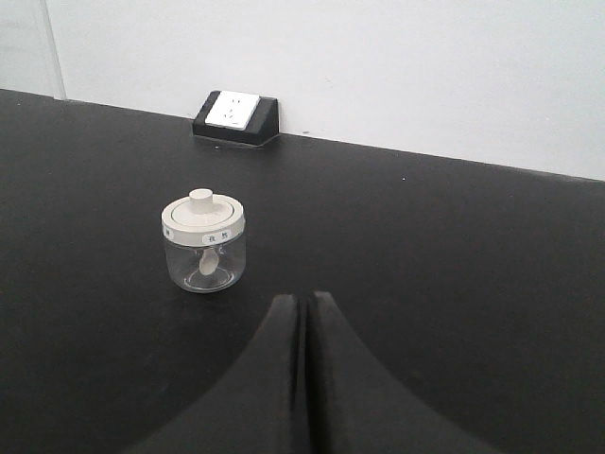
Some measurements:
(1) need distance the surface at [532, 43] to the surface at [329, 419]
Give it in inches. Leave out the unit.
Solution: 29.9
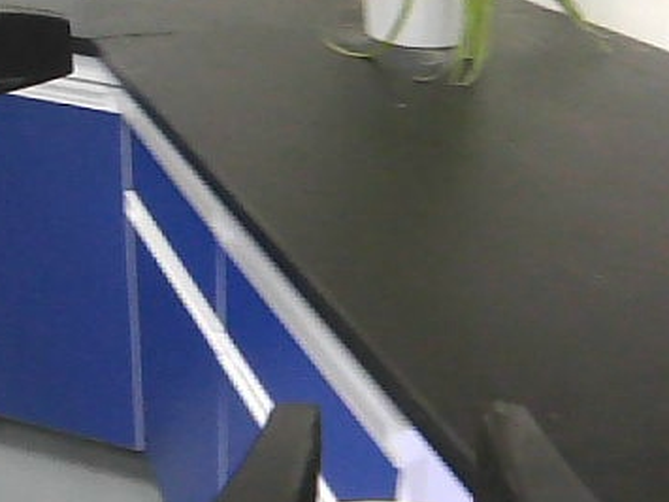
(2) need distance the surface at [59, 455] to the surface at [76, 353]
Give it in inches. Leave out the unit.
Solution: 11.2
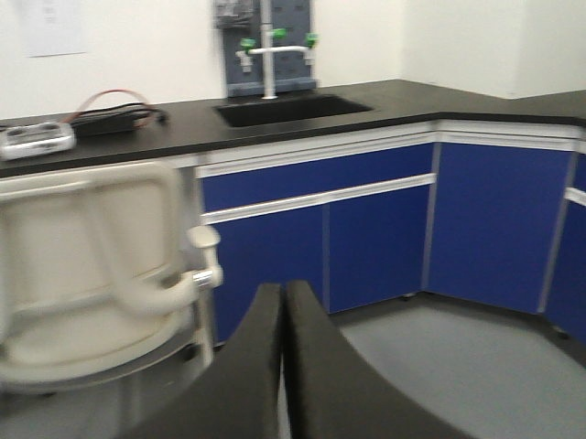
(3) need distance the surface at [157, 87] to the surface at [147, 209]
Give it in inches. Leave out the unit.
Solution: 44.8
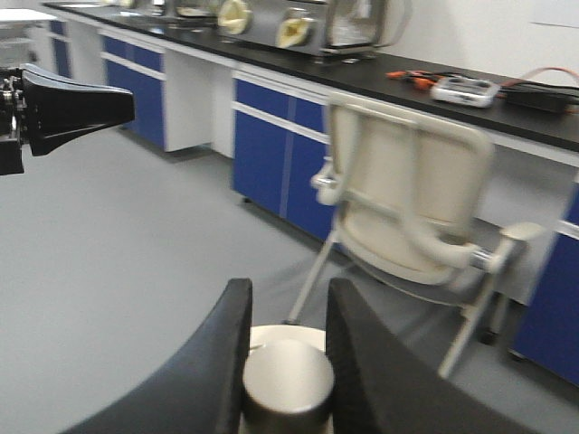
(4) need distance the surface at [535, 290] to the surface at [223, 201]
Give it in inches. Leave out the unit.
Solution: 59.9
